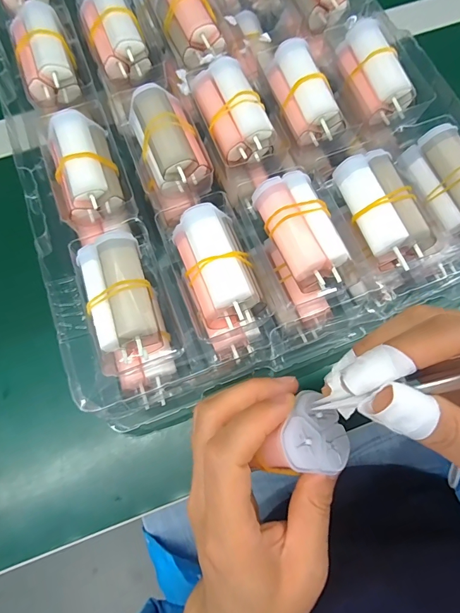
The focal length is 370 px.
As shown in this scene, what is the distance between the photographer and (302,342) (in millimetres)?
235

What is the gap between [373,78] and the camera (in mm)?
243

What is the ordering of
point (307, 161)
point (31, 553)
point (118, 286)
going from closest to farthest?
point (118, 286) < point (31, 553) < point (307, 161)

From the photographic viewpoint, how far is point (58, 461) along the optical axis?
233 mm

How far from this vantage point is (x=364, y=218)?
21.4 centimetres

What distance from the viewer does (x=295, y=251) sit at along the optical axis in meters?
0.202

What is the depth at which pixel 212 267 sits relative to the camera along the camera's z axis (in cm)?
19.6

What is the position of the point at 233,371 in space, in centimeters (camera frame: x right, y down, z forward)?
(0.2, 4.1, 22.8)

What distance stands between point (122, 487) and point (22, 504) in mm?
62

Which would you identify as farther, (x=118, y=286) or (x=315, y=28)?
(x=315, y=28)

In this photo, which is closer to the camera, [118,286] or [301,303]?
[118,286]

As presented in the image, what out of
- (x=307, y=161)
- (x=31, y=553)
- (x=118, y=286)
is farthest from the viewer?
(x=307, y=161)

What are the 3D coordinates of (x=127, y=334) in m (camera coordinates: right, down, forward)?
(-0.052, 0.014, 0.188)

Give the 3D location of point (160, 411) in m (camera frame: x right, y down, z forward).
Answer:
(-0.041, 0.063, 0.219)

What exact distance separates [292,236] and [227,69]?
0.409ft

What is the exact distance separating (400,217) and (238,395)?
0.438 feet

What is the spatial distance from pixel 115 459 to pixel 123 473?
0.40 inches

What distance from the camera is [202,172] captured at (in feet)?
0.791

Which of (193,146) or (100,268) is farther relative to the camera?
(193,146)

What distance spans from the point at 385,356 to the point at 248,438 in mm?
65

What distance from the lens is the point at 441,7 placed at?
37.74 inches

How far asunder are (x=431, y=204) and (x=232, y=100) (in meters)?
0.139

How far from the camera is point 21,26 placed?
9.95 inches
